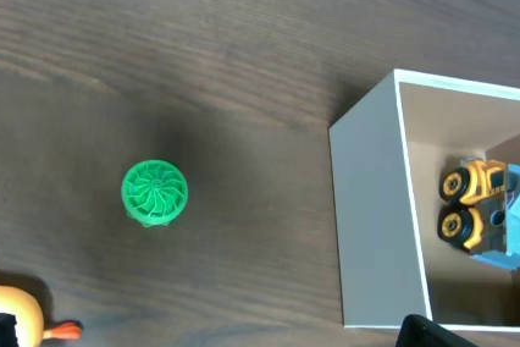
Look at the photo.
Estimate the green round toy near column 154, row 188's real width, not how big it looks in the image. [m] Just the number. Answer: 0.050
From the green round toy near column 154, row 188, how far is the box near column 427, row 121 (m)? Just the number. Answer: 0.252
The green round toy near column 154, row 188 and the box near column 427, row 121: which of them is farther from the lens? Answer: box
